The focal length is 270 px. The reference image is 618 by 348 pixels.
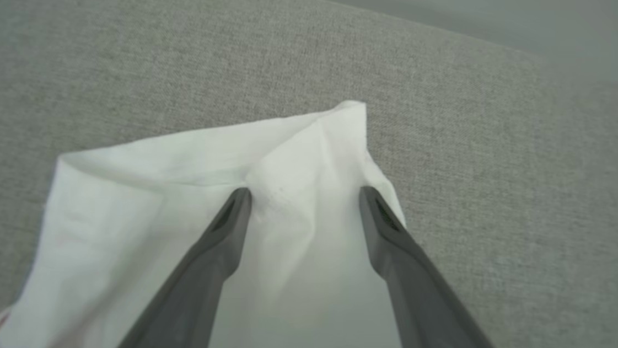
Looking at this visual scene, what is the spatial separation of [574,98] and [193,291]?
22.9cm

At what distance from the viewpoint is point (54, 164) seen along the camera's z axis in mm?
99

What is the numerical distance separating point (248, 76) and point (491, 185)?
0.413 ft

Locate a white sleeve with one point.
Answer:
(188, 207)

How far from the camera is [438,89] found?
14.6 cm

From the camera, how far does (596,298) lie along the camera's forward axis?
0.433 feet

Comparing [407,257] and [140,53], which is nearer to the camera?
[407,257]

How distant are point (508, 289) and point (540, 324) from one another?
0.89 inches

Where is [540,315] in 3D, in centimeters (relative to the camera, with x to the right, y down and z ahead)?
(10.4, 6.4, 12.4)

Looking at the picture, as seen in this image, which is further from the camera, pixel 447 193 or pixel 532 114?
pixel 532 114

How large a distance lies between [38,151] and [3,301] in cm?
5.7

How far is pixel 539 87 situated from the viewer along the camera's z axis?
16.4cm

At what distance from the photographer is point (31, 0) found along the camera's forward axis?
0.378 feet

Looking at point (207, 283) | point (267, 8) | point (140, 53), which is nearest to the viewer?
point (207, 283)

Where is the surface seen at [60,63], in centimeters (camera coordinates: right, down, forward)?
(-10.8, -4.8, 10.8)

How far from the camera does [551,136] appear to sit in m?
0.153

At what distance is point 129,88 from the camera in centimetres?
11.1

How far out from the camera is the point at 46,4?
0.379 feet
